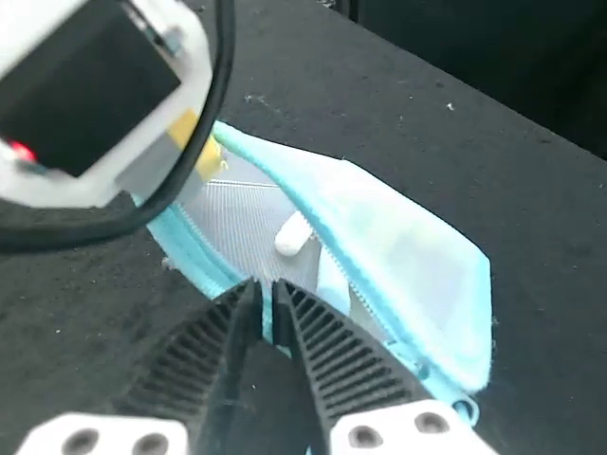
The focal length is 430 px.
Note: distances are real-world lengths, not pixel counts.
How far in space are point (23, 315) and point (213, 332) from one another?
0.179 meters

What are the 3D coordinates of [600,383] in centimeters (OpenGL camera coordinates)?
(16.9, -8.9, -23.9)

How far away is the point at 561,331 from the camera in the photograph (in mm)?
256

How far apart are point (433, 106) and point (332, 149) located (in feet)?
0.368

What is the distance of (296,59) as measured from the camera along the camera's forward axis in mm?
400

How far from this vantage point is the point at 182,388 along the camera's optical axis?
0.283 feet

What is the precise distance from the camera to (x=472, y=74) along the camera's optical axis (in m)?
0.596

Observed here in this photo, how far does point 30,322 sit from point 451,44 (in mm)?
580

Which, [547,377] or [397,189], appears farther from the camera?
[397,189]

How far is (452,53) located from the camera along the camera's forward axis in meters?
0.592

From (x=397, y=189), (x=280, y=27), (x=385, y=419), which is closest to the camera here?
(x=385, y=419)

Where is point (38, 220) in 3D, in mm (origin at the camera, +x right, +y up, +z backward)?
(-158, 2, -263)

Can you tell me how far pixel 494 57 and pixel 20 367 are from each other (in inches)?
23.61

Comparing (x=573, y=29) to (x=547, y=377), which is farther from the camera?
(x=573, y=29)

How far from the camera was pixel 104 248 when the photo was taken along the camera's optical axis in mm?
257

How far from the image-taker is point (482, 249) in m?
0.287

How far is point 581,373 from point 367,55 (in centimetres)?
31.5

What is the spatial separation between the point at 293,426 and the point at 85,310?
0.126m

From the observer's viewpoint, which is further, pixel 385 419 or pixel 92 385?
pixel 92 385

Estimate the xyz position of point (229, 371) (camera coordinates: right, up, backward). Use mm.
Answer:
(-16, -33, -98)

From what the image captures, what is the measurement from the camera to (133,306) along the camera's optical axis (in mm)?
238

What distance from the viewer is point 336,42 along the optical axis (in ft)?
1.391

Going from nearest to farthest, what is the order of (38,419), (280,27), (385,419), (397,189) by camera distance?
(385,419) → (38,419) → (397,189) → (280,27)
